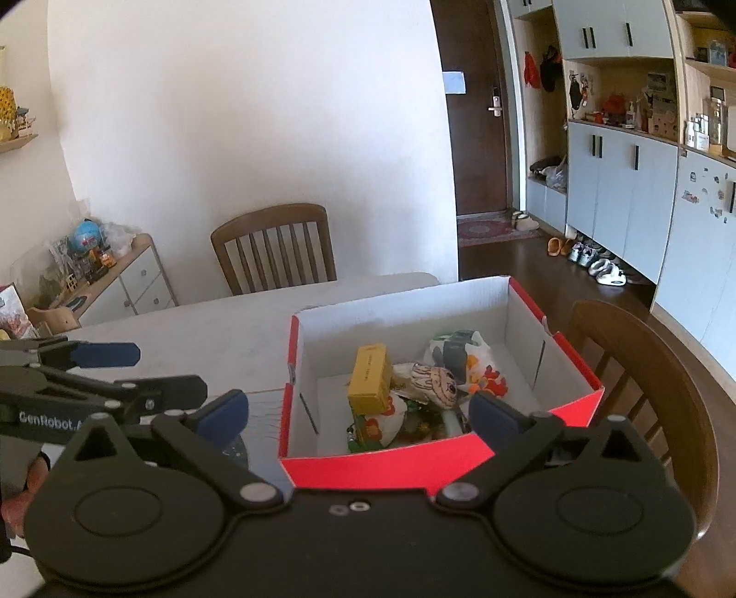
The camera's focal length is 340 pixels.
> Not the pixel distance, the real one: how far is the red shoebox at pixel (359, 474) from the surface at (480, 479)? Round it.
21 centimetres
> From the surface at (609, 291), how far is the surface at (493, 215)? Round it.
144 centimetres
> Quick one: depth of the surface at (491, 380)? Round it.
32 centimetres
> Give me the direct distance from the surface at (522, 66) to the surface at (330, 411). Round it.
306 centimetres
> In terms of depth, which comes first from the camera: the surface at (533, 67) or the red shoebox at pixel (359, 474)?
The red shoebox at pixel (359, 474)
